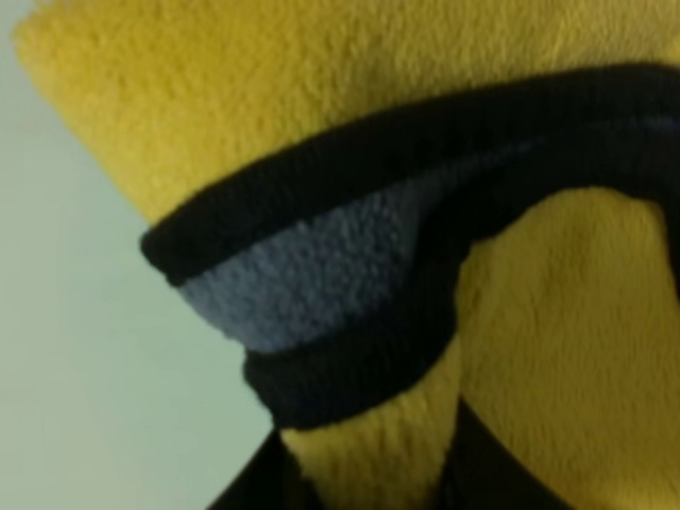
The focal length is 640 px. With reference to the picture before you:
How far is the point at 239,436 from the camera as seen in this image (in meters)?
0.15

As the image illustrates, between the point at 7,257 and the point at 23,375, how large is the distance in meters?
0.03

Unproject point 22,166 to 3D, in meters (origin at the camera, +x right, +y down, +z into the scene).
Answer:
(-0.077, -0.022, 0.156)

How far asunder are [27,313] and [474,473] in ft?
0.41

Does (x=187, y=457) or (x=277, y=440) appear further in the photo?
(x=187, y=457)

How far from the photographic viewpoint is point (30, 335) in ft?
0.54

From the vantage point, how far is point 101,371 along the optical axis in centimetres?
15.9

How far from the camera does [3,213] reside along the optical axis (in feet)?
0.52

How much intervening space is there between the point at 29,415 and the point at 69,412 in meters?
0.01

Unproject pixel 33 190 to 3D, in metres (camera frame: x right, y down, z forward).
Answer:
(-0.075, -0.016, 0.156)

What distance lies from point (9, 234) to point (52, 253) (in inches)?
0.50

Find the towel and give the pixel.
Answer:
[319,96]

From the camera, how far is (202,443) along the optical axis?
155 millimetres

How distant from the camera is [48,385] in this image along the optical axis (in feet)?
0.54

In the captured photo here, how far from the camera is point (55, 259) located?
6.20 inches

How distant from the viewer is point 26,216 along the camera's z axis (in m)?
0.16

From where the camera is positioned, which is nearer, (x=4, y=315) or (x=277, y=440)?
(x=277, y=440)
